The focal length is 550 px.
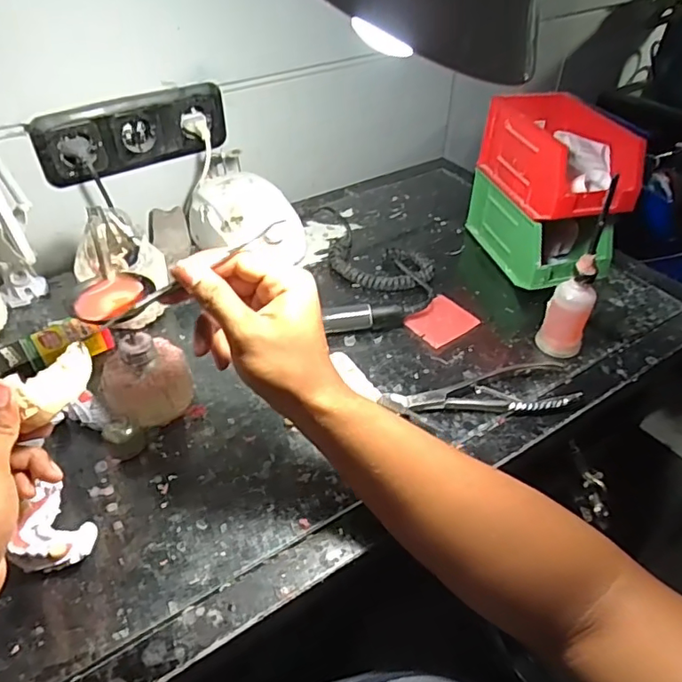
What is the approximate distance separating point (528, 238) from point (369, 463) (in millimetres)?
353

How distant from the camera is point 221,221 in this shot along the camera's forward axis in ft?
2.074

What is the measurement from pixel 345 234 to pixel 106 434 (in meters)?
0.395

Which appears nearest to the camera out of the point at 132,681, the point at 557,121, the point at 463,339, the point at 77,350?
the point at 132,681

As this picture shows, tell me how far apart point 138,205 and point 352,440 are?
1.586ft

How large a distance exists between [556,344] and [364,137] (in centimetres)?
45.3

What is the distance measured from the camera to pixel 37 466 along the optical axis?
0.385 metres

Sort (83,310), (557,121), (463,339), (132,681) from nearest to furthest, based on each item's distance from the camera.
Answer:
(132,681)
(83,310)
(463,339)
(557,121)

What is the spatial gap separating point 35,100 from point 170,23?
167 mm

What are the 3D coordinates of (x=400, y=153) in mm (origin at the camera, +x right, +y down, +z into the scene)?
(96, -300, 882)

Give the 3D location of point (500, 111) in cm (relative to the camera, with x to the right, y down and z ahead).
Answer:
(17.9, -25.8, 62.1)

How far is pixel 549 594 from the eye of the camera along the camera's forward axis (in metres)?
0.367

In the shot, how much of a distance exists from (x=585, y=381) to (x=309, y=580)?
32.0 centimetres

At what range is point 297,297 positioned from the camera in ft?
1.251

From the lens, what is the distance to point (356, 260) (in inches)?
26.98

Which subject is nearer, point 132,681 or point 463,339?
point 132,681

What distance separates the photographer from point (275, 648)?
1.544ft

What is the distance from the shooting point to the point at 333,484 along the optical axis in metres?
0.447

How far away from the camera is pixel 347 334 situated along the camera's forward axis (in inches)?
22.85

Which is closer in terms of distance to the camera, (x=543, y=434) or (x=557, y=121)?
(x=543, y=434)

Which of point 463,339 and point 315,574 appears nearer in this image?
point 315,574

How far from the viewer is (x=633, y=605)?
1.151ft

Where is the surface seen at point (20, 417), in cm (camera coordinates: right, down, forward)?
(-21.1, 5.1, 36.4)
